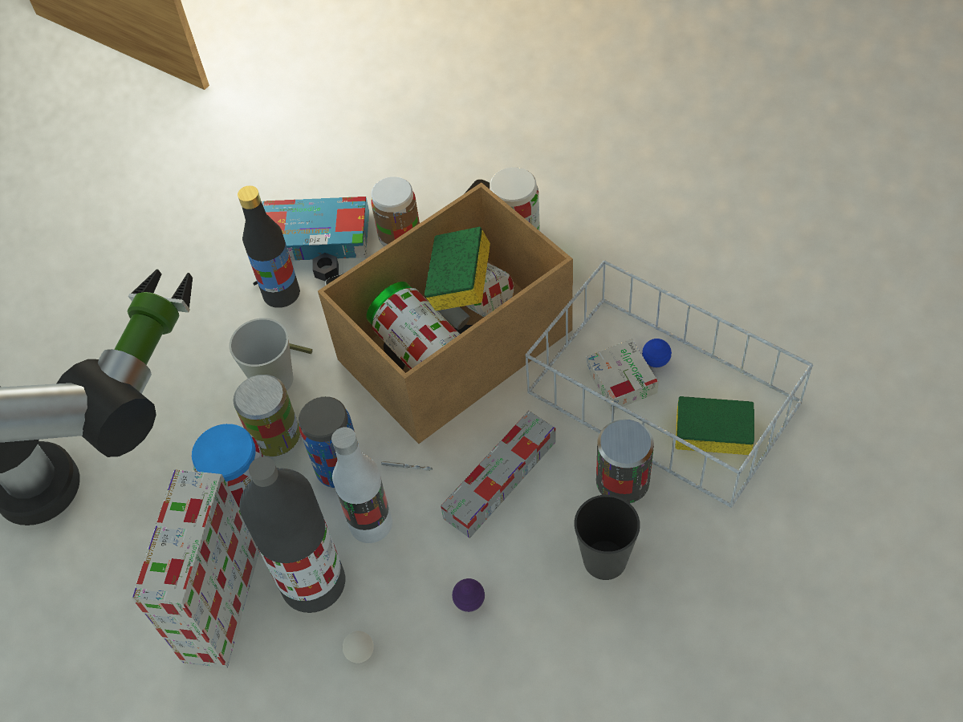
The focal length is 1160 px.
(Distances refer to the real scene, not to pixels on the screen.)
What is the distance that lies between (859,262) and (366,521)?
87.0cm

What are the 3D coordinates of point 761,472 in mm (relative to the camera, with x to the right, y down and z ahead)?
(388, 155, 1603)

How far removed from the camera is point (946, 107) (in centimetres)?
197.7

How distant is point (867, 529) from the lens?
1544 millimetres

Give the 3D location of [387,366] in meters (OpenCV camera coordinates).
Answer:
(-0.127, 0.007, 1.557)

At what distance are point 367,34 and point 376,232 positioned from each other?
497 mm

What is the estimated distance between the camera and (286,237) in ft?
6.09

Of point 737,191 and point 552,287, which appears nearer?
point 552,287

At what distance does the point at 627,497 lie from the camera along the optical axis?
1569 millimetres

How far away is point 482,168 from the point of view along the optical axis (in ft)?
6.45

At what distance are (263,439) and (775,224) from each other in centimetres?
87.6

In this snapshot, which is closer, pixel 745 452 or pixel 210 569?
pixel 210 569

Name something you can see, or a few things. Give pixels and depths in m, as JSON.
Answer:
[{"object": "can", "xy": [267, 414], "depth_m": 1.581}, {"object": "box", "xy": [498, 474], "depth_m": 1.582}]

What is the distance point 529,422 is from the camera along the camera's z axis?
1626 mm

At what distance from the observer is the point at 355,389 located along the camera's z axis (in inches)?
67.94

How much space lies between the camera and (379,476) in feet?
4.88

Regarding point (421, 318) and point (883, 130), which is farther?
point (883, 130)

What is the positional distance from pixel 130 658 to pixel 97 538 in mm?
190
